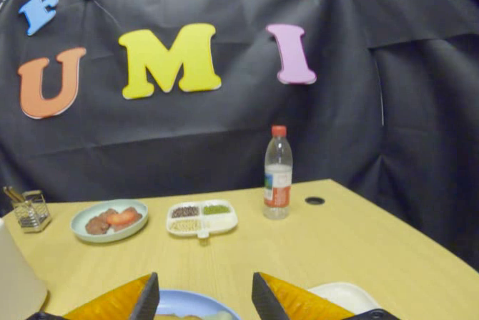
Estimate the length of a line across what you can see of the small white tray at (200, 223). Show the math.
Actual size ≈ 15.8 cm
Edges: (166, 223), (236, 216)
Size in pixels = sqrt((236 - 166)^2 + (223 - 216)^2) = 70 px
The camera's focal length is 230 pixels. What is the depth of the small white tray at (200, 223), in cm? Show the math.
Distance from the camera = focal length * actual size / size in pixels = 230 * 15.8 / 70 = 51.9 cm
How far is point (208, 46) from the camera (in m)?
0.710
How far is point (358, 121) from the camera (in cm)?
78.1
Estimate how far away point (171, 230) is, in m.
0.467
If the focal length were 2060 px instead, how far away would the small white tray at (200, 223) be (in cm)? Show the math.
Distance from the camera = focal length * actual size / size in pixels = 2060 * 15.8 / 70 = 465.0 cm
